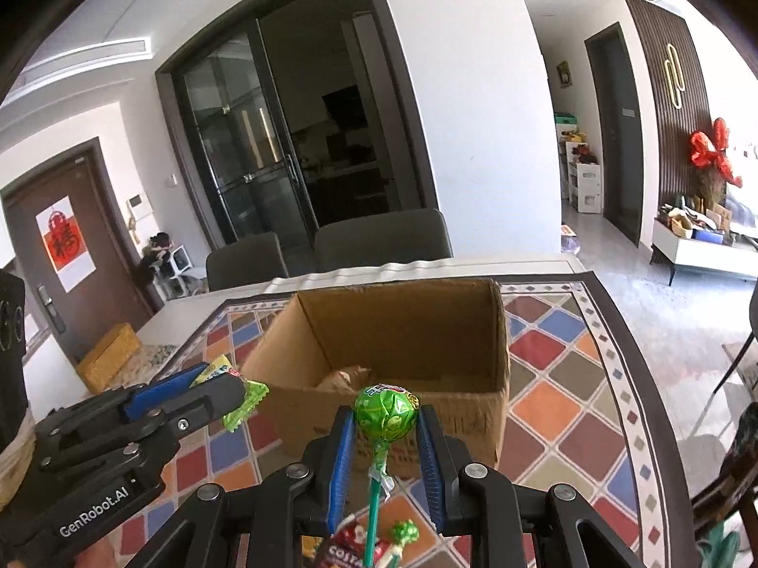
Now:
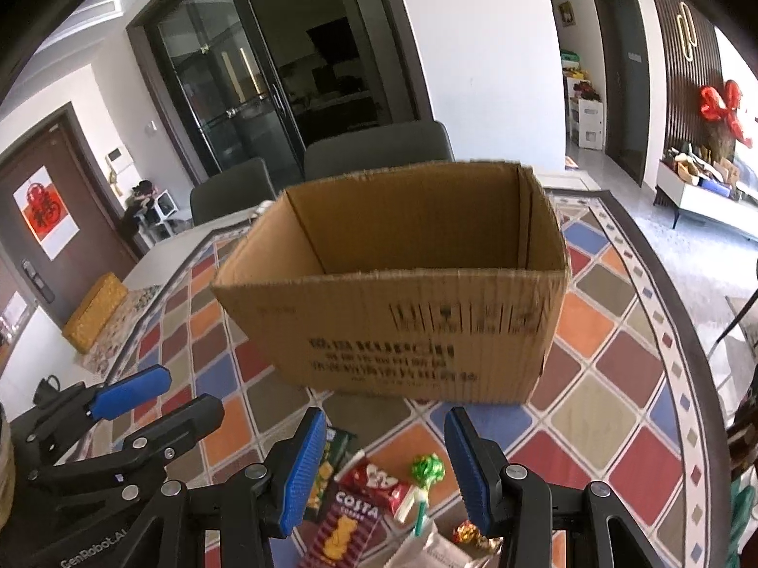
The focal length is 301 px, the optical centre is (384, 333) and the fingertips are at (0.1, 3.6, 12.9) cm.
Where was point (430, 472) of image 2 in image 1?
[406, 533]
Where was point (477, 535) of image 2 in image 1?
out of view
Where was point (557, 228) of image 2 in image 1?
[505, 347]
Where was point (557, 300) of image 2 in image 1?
[496, 412]
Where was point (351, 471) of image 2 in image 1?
[343, 530]
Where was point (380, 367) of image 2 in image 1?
[369, 451]
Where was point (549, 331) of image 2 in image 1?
[495, 431]
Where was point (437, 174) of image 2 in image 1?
[423, 290]
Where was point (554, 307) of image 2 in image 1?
[496, 416]
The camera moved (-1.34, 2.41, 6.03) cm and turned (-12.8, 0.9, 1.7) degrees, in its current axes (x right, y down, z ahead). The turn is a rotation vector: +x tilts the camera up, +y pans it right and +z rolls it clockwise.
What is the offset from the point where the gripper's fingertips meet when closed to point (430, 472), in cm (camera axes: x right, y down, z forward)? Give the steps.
Same point in image 1: (406, 533)
Lens distortion: significant, but it mostly cancels in the depth
With the camera's turn undone = (406, 533) rotated by (12.8, -0.9, -1.7) degrees = (403, 447)
Shift in x = 403 − 430 = -27 px
Pixels from centre = 403 − 384 = 19 px
Depth = (focal length × move right − pixels from centre × move ahead) ÷ shift = (301 × (-1.34) − 19 × 6.03) ÷ (-27) = (-403.34 − 114.57) ÷ (-27) = -517.91 ÷ (-27) = 19.2 cm
Right of the camera ≈ 3.2 cm
Down from the camera ≈ 9.7 cm
Offset = (right, down, depth) − fingertips = (3.2, 9.7, 19.2) − (0.1, 3.6, 12.9) = (3.1, 6.1, 6.3) cm
If I closed now, would that point be between the fingertips? no
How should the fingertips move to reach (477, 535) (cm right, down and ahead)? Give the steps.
Same point in image 1: out of view, so can't triangulate
Depth by eye ≈ 16.8 cm
Right of the camera ≈ 6.5 cm
Down from the camera ≈ 14.1 cm
Offset = (right, down, depth) − fingertips = (6.5, 14.1, 16.8) − (0.1, 3.6, 12.9) = (6.4, 10.5, 3.9) cm
If I closed now, would that point be between the fingertips? no
